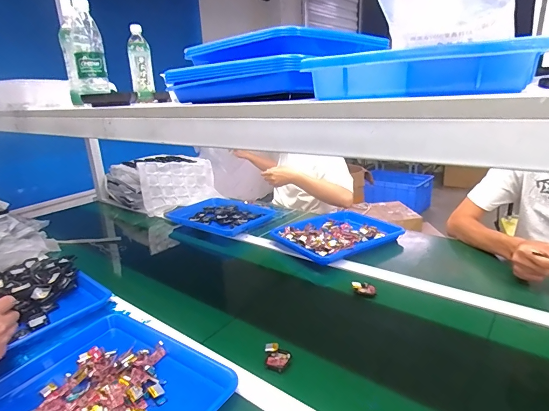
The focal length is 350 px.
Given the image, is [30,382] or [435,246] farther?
[435,246]

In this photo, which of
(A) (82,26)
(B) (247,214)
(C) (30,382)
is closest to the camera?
(C) (30,382)

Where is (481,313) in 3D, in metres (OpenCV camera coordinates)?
(0.398, 0.208, 0.696)

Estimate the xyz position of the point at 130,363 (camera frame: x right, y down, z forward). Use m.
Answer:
(-0.227, 0.250, 0.548)

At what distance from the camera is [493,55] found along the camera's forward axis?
0.31 metres

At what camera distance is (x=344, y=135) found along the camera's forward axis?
0.36 m

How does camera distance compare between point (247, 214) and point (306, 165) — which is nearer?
point (247, 214)

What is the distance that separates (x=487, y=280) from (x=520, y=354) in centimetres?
30.0

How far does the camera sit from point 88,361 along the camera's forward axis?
0.56 metres

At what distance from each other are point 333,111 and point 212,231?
32.16 inches

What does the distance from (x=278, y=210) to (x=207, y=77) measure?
80.1 centimetres

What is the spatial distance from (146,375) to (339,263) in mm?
519

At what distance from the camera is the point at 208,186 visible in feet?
4.83

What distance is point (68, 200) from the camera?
6.483 feet

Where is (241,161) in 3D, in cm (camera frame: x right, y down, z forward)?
(-19.0, -25.1, 201.3)

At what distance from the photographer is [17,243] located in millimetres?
946

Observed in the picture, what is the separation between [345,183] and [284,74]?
883mm

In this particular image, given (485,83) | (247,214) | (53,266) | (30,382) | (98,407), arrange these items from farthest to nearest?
(247,214) → (53,266) → (30,382) → (98,407) → (485,83)

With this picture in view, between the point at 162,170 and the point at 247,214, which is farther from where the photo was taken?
the point at 162,170

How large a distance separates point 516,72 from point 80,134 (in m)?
0.68

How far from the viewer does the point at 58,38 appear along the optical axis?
0.73 metres

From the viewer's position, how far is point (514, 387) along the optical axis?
3.218 feet

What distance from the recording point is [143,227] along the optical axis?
4.448ft
